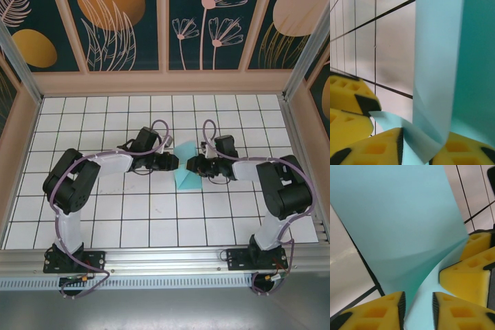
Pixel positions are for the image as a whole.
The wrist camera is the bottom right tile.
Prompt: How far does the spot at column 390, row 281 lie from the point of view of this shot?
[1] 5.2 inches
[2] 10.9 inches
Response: [1]

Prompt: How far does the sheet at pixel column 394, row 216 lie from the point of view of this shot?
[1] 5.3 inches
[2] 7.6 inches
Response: [1]

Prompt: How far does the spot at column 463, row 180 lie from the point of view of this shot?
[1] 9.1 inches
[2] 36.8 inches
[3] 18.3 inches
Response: [1]

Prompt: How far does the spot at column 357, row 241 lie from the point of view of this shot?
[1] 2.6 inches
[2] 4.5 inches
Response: [2]

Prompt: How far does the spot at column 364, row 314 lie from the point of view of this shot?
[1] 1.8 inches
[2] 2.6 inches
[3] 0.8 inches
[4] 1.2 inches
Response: [2]

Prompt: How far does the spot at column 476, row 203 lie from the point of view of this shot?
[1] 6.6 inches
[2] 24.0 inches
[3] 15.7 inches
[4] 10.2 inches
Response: [4]

